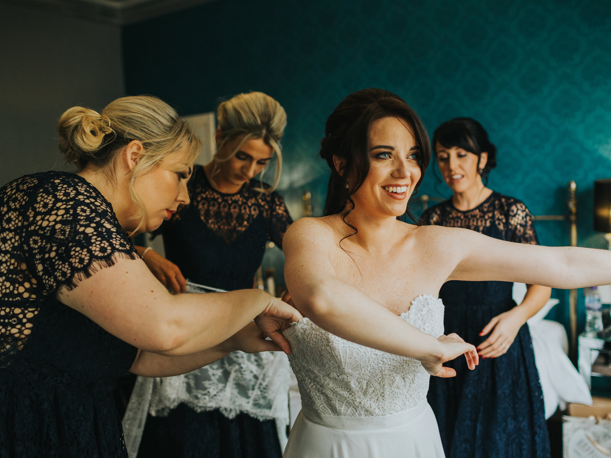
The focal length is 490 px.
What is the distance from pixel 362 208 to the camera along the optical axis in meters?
1.43

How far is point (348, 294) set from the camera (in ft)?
3.59

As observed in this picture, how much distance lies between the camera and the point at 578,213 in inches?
131

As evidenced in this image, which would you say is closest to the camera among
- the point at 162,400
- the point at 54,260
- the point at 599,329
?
the point at 54,260

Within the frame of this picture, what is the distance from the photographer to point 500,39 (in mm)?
3470

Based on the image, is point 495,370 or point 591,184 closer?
point 495,370

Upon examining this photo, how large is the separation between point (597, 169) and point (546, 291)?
4.91 ft

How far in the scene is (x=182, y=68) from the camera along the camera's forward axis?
5.10 m

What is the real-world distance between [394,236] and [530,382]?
1.21 meters

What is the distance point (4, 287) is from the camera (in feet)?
3.44

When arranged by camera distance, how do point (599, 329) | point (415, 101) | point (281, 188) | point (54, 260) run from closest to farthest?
point (54, 260) < point (599, 329) < point (415, 101) < point (281, 188)

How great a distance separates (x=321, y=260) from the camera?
3.97ft

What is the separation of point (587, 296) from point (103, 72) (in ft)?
16.7

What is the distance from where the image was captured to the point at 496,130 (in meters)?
3.56

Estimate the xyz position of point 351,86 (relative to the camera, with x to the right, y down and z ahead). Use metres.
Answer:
(0.40, -1.23, 4.17)

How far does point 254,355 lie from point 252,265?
15.6 inches

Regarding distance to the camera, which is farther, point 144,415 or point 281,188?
point 281,188

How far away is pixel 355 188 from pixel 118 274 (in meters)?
0.68

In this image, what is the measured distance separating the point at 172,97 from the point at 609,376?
460 cm

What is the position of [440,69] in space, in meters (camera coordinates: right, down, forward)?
(1.04, -1.23, 3.74)

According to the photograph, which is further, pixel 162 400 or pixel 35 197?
pixel 162 400

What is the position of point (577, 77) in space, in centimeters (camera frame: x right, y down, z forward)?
(183, -102, 324)

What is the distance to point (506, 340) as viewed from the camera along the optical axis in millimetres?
2019
